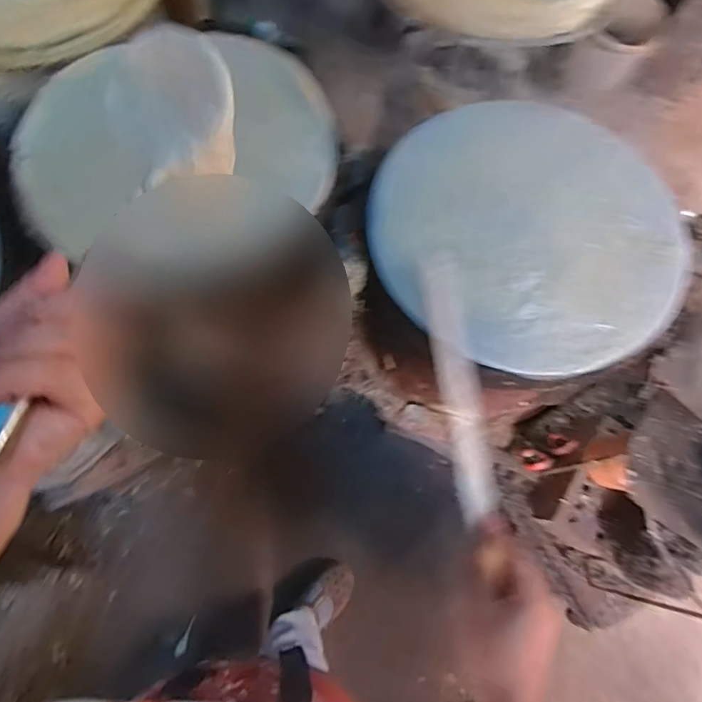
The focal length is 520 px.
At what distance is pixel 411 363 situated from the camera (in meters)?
0.758

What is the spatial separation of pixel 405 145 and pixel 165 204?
38.9 cm

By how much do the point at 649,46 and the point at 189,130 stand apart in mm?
1855

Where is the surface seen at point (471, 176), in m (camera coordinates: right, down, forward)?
(0.153, -0.223, 0.640)

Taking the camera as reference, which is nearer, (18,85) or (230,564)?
(18,85)

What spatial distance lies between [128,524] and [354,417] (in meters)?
0.615

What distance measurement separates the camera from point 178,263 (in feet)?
1.308

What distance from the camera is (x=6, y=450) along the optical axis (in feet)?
0.756

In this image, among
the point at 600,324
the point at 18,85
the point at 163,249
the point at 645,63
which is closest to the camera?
the point at 163,249

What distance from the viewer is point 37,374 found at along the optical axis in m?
0.236

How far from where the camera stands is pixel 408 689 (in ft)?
4.143

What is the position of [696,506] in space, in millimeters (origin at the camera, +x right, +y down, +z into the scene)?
(411, 182, 636)

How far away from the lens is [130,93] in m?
0.366

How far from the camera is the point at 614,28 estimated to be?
1.564 meters

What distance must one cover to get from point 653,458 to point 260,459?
0.938m

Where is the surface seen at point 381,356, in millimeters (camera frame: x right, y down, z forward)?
(47, 4, 806)

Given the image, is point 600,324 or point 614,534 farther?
point 614,534

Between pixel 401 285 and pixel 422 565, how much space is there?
972mm

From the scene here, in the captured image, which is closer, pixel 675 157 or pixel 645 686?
pixel 645 686

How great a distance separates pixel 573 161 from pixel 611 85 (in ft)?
4.280

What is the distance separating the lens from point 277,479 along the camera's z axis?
137.8 cm

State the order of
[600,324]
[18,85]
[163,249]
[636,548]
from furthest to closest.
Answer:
[636,548] > [18,85] > [600,324] > [163,249]

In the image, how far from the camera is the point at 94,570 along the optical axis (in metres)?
1.264
